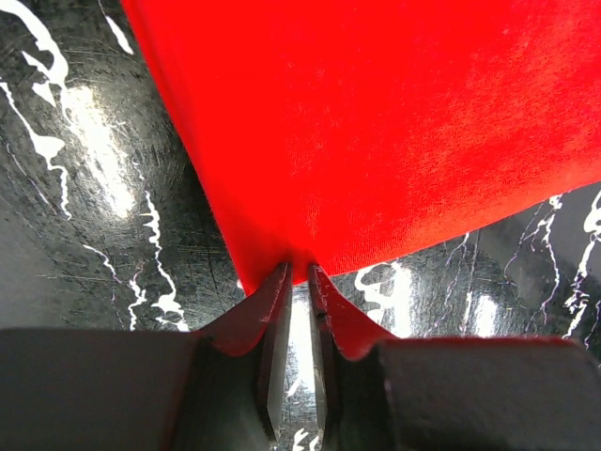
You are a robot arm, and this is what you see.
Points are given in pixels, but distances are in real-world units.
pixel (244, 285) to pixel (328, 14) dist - 10 cm
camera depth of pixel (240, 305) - 10 cm
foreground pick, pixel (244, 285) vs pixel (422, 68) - pixel (422, 68)
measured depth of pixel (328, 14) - 11 cm
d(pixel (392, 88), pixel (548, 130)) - 7 cm
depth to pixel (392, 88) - 12 cm
